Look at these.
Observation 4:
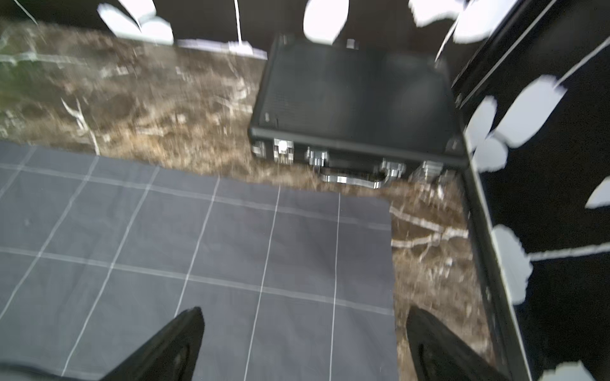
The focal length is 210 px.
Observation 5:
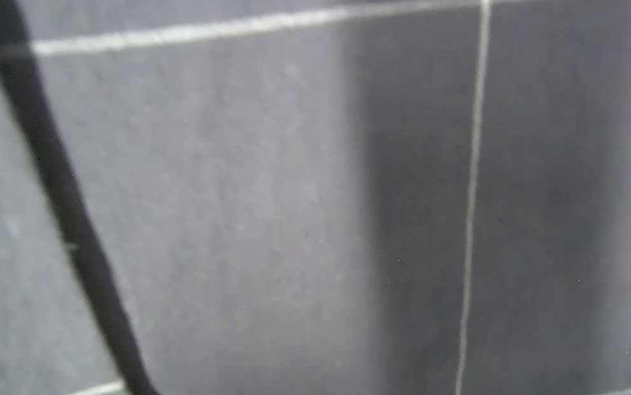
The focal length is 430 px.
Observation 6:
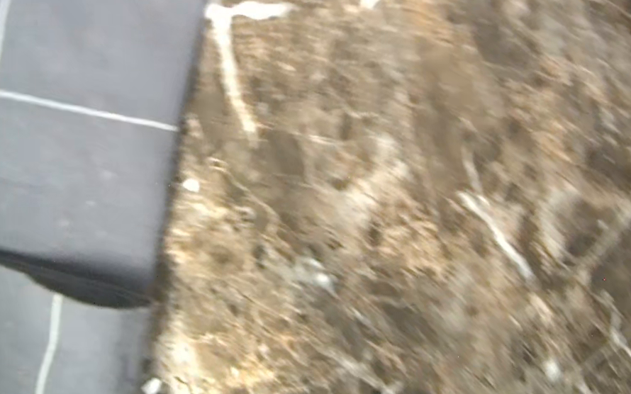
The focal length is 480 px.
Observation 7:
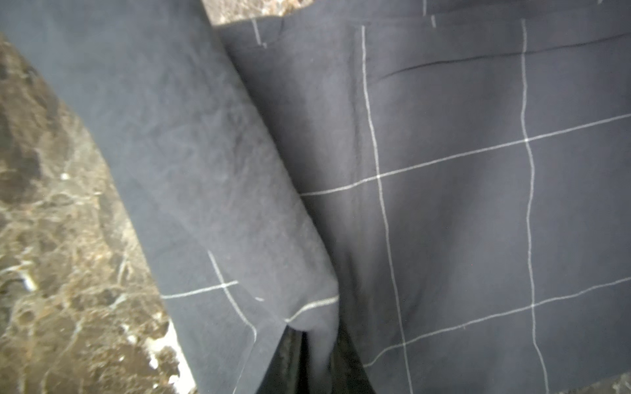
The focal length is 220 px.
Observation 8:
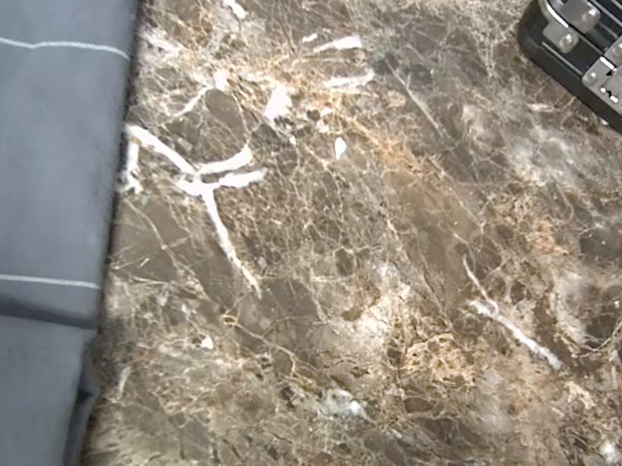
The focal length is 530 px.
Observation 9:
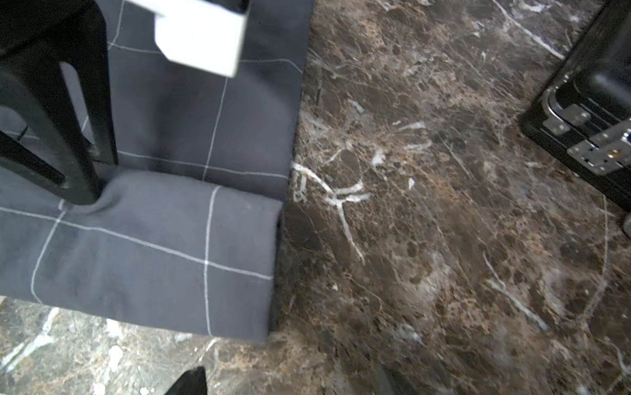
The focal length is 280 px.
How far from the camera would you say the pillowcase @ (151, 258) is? As far as I can tell, the pillowcase @ (151, 258) is 0.151 m from the camera.
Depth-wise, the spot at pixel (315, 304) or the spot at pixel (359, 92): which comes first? Between the spot at pixel (315, 304) and the spot at pixel (359, 92), the one more in the foreground is the spot at pixel (315, 304).
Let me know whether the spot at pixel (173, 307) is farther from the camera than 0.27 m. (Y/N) N
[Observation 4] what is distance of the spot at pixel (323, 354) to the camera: The depth of the spot at pixel (323, 354) is 0.233 m.
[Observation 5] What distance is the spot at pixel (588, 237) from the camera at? The spot at pixel (588, 237) is at a depth of 0.096 m.
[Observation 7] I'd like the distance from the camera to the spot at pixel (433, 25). In camera coordinates, the spot at pixel (433, 25) has a depth of 0.106 m.
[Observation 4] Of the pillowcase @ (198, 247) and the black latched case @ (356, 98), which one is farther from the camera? Of the black latched case @ (356, 98) and the pillowcase @ (198, 247), the one sitting further away is the black latched case.
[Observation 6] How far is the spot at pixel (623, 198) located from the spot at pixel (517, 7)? The real-world distance between the spot at pixel (623, 198) and the spot at pixel (517, 7) is approximately 0.095 m.
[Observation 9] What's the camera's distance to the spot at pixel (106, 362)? The camera is separated from the spot at pixel (106, 362) by 0.156 m.
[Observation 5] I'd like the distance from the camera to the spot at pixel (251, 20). The camera is separated from the spot at pixel (251, 20) by 0.066 m.
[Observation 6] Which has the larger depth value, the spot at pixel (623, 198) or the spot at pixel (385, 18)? For the spot at pixel (623, 198) versus the spot at pixel (385, 18), the deeper object is the spot at pixel (623, 198).
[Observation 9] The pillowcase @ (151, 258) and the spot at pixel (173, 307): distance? The pillowcase @ (151, 258) and the spot at pixel (173, 307) are 0.029 m apart.
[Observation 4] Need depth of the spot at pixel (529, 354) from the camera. Measured from the camera, the spot at pixel (529, 354) is 0.286 m away.
